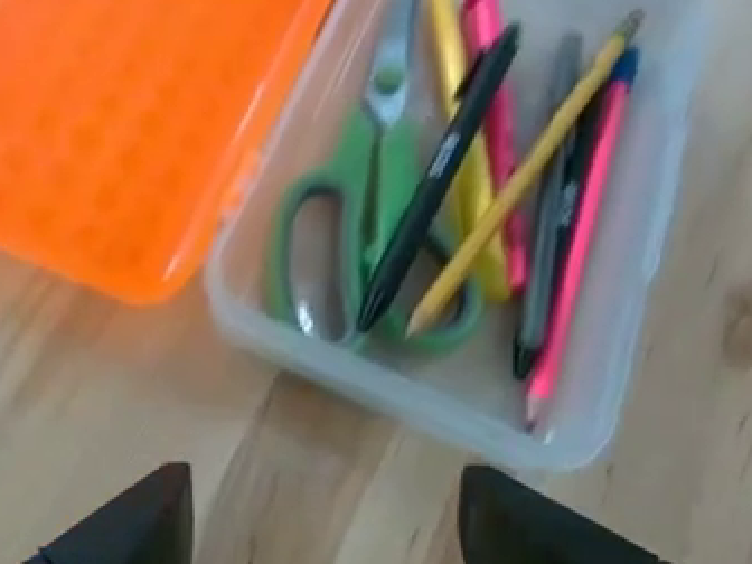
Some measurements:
Where is the box seen at [468, 215] left-right relative to the gripper fingers, and how far? Reply in plain English.
I'd say 60 millimetres right.

100 millimetres forward along the gripper axis — would that still leave it short of the box seen at [468, 215]? Reply YES or NO.
YES.

